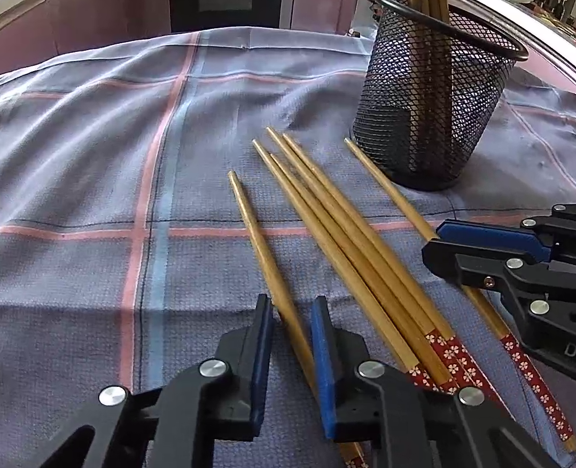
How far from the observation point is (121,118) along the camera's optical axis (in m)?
0.191

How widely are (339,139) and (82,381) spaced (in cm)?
19.1

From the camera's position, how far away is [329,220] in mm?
157

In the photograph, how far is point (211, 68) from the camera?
9.60 inches

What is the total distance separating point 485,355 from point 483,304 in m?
0.026

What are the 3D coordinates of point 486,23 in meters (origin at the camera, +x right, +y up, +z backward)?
(0.125, 0.131, -0.146)

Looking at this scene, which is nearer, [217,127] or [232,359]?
[232,359]

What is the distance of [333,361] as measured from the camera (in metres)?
0.084

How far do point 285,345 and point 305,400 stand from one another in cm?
2.3

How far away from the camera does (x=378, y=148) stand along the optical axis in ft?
0.590

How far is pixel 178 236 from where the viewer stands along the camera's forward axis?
144mm

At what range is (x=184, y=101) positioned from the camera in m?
0.209

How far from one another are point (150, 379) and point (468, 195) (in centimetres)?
19.5

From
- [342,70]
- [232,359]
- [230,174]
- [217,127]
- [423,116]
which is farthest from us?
[342,70]

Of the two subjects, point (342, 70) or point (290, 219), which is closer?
point (290, 219)

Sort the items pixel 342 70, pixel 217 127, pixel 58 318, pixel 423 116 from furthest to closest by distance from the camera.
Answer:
pixel 342 70 > pixel 217 127 > pixel 423 116 > pixel 58 318

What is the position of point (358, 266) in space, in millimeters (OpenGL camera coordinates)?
(31, -14, -142)

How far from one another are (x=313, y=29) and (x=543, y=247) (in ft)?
7.677

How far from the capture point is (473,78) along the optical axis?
12.4cm

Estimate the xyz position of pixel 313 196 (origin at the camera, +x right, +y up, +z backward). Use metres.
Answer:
(0.013, 0.019, -0.167)

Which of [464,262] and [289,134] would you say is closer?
[464,262]

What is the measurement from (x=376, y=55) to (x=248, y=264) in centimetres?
12.6

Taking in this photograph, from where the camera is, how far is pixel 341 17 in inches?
74.32
